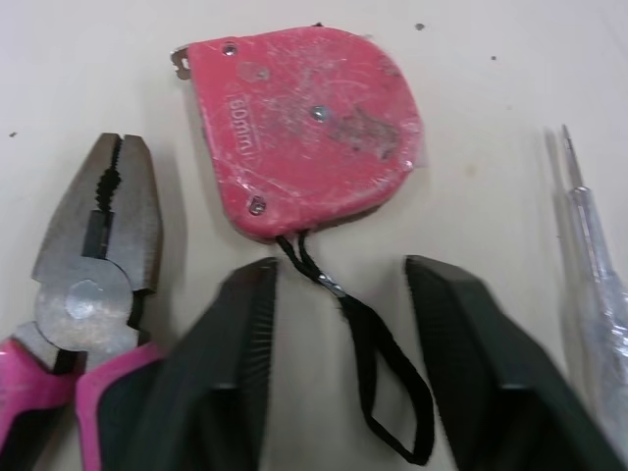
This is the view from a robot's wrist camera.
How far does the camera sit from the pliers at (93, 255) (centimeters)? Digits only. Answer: 8.9
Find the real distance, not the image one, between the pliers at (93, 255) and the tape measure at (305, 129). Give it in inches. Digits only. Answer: 2.5
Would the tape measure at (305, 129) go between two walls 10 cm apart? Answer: yes
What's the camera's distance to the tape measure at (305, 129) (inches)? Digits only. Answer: 4.3
